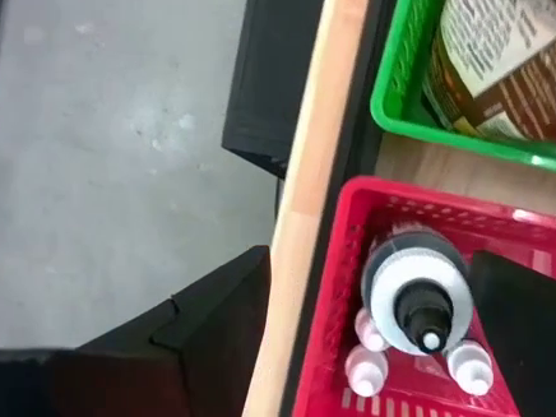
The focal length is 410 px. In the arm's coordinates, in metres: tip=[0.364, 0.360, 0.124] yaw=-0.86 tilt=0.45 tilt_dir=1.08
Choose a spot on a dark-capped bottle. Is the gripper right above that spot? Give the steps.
Dark-capped bottle: at (418, 296)
Spot straight below the gripper: (374, 262)
Error right in the image ≈ 0.012 m
Error up in the image ≈ -0.008 m
Image right, in the arm's axes = (cos(yaw), sin(yaw)) = (cos(-0.86), sin(-0.86)) = (0.652, -0.758)
Image up, in the arm's axes = (-sin(yaw), cos(yaw)) = (0.758, 0.652)
Move = error right × image right + error up × image up = 0.012 × (0.652, -0.758) + (-0.008) × (0.758, 0.652) = (0.002, -0.014) m
Goal = tip + move = (0.364, 0.360) + (0.002, -0.014) = (0.366, 0.346) m
Distance to move = √(0.002² + (-0.014)²) = 0.014 m
Lined up (within 0.02 m)? 0.014 < 0.02, so yes
